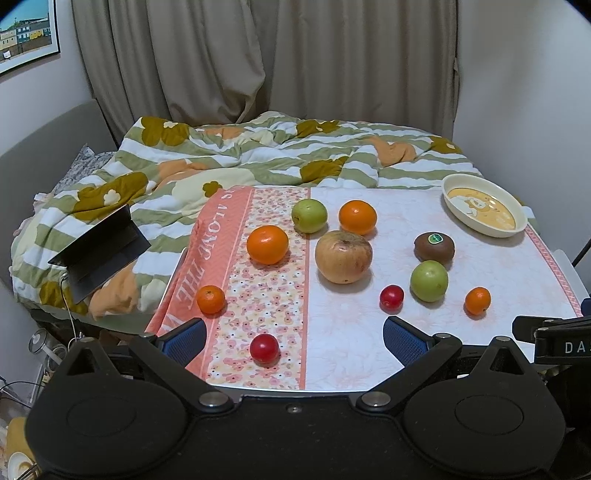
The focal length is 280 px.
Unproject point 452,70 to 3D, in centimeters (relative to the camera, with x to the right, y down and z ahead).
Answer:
(85.7, -101.9, 105.8)

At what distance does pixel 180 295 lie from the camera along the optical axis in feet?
1.03

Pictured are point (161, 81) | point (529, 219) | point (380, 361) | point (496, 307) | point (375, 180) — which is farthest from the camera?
point (161, 81)

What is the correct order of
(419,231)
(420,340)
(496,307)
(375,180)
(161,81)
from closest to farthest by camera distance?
(420,340) → (496,307) → (419,231) → (375,180) → (161,81)

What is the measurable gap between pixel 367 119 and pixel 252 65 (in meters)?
0.73

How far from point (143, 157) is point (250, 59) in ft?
2.35

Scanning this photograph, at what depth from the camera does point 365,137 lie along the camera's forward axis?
3.637 feet

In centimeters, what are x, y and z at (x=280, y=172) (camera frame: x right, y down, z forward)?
(-4.9, -29.3, 92.3)

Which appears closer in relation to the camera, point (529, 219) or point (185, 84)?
point (529, 219)

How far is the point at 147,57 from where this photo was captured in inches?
41.71

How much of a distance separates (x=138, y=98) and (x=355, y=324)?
1.68 metres

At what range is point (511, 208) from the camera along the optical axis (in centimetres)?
45.1

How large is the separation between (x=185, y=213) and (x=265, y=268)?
55.8cm

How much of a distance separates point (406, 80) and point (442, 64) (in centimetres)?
24.8

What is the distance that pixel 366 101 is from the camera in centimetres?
136.6

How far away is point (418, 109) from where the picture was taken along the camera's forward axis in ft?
4.52

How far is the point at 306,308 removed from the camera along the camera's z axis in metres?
0.34

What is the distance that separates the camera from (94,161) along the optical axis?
107.3 cm

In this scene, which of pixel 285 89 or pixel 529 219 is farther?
pixel 285 89

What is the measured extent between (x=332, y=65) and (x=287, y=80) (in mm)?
267

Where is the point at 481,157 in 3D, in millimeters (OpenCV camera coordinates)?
(927, -500, 1078)

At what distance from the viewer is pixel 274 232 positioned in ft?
1.23
